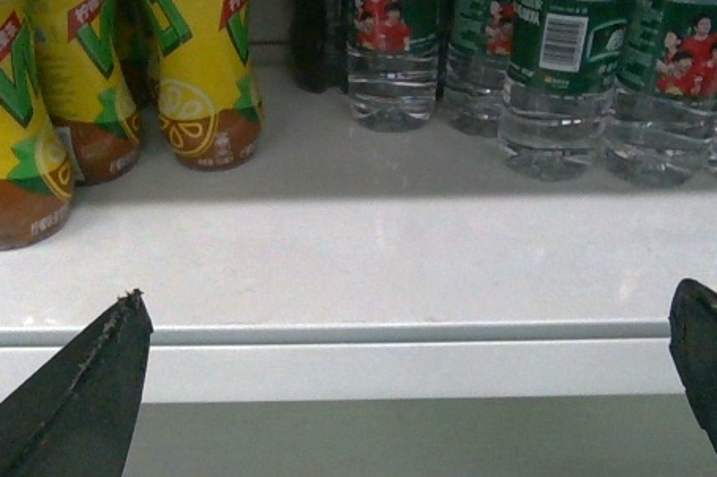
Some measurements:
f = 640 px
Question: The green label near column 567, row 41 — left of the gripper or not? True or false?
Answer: false

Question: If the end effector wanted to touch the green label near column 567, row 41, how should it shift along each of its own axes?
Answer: 4.5 inches right, 1.8 inches down and 10.6 inches forward

